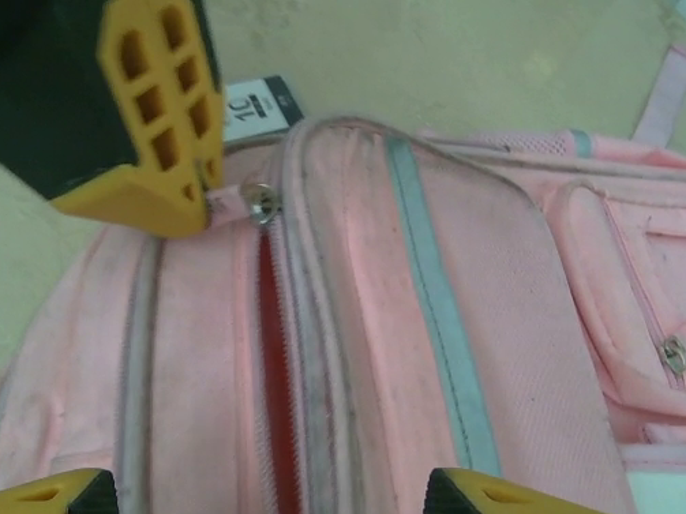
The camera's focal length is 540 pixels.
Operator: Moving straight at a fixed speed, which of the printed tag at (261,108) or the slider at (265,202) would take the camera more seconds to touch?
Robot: The printed tag
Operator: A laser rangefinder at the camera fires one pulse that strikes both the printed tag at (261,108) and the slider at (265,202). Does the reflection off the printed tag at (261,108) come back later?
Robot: Yes
